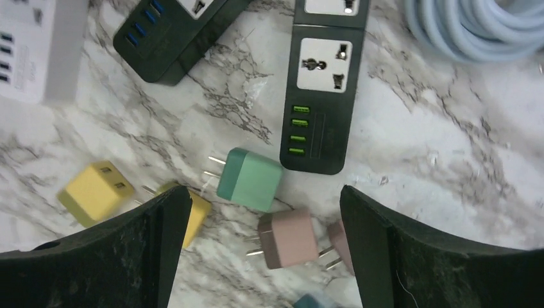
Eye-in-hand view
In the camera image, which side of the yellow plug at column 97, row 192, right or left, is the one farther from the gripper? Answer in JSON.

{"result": "left"}

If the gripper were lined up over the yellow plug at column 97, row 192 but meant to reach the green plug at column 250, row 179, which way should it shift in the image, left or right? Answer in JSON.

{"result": "right"}

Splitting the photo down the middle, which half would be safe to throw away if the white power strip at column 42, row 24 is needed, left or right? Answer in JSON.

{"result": "right"}

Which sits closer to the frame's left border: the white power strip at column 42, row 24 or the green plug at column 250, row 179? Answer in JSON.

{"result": "the white power strip"}

